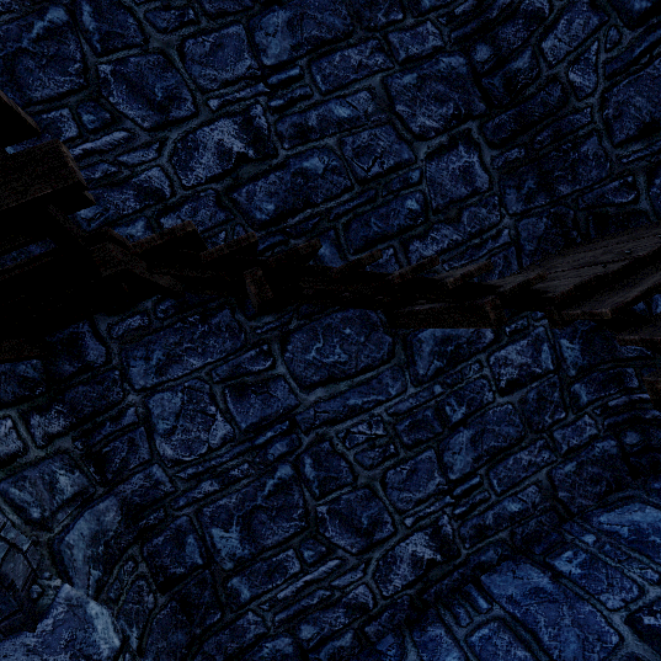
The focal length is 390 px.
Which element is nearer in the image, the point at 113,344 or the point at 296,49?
the point at 113,344

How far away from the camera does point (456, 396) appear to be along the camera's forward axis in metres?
4.67

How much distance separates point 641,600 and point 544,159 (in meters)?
4.71

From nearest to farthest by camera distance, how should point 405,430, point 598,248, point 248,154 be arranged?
1. point 598,248
2. point 248,154
3. point 405,430

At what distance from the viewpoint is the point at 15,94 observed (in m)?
3.82

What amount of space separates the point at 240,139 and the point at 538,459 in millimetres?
5118

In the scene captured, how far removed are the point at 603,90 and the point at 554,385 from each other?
10.5 ft

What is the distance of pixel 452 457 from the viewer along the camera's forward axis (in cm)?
467

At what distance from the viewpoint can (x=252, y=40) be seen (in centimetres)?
422

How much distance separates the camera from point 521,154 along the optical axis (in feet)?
15.5

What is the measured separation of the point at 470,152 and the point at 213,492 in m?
4.84

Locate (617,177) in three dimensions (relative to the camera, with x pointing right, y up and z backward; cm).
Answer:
(293, 155, -406)

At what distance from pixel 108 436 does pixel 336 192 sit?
349 cm

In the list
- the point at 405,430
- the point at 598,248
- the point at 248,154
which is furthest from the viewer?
the point at 405,430

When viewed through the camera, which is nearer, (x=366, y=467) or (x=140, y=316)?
(x=140, y=316)

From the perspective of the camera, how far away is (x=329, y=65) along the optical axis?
4.37 meters

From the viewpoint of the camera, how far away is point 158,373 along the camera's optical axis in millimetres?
4063

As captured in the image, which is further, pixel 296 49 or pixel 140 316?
pixel 296 49

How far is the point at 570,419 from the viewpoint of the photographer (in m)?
4.96

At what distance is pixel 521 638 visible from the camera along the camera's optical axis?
12.7 ft

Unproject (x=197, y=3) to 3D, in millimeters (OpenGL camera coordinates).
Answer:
(-1359, 3342, -4120)

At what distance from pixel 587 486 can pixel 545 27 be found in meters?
5.30

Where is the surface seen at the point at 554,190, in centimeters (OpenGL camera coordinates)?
(265, 165, -470)
